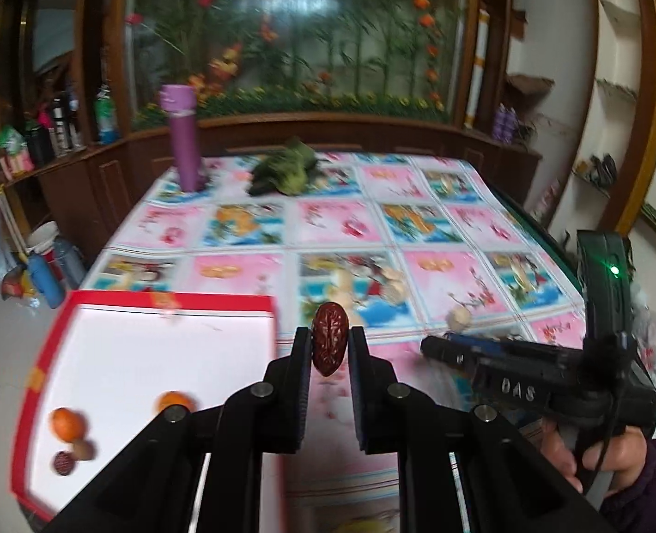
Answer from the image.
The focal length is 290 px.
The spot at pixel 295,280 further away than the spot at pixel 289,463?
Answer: Yes.
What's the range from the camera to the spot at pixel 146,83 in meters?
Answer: Roughly 0.977 m.
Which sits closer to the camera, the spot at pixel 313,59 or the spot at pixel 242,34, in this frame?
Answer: The spot at pixel 242,34.
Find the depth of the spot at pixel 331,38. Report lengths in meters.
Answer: Roughly 1.031 m.
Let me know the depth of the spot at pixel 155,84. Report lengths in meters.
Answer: Roughly 0.995 m.
